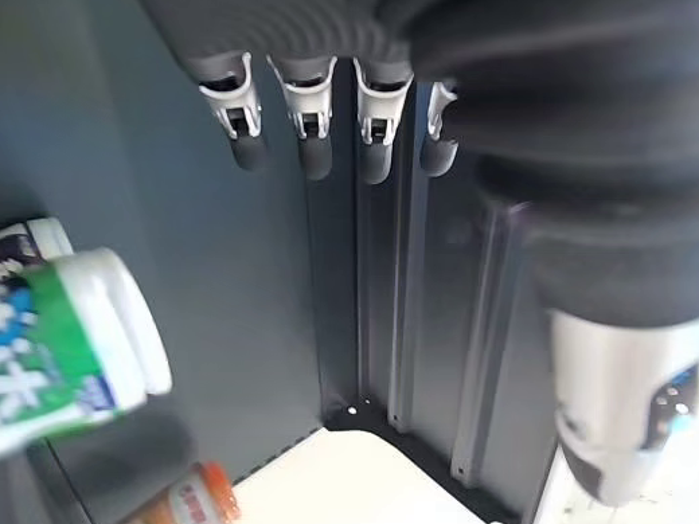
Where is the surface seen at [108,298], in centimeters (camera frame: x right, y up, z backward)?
(-6.7, -1.0, -12.3)

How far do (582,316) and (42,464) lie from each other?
433mm

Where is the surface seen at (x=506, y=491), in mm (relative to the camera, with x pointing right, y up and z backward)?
(171, -250, -446)

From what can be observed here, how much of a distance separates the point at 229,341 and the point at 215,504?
0.479ft

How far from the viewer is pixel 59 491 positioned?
36.8 cm

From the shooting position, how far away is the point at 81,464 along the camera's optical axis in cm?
38.7

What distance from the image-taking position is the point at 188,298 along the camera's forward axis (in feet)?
1.300

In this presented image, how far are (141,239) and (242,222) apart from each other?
0.085 m

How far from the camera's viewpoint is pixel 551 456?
0.386 m

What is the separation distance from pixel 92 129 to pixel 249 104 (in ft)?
0.743

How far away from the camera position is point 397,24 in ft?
0.199

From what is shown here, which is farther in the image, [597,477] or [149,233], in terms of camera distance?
[149,233]

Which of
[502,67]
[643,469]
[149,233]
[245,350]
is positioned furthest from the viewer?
[245,350]

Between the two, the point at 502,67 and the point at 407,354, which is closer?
the point at 502,67

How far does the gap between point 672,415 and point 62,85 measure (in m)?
0.358

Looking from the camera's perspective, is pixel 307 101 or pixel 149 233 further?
pixel 149 233

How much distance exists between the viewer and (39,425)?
0.116 m

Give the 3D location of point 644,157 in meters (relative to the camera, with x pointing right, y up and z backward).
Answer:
(0.033, 0.012, -0.045)

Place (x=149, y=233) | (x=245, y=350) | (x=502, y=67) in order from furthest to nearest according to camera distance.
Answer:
(x=245, y=350) → (x=149, y=233) → (x=502, y=67)

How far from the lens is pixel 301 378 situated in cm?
52.6

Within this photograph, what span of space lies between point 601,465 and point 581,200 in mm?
54

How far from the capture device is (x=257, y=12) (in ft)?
0.245

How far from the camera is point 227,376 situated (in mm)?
453
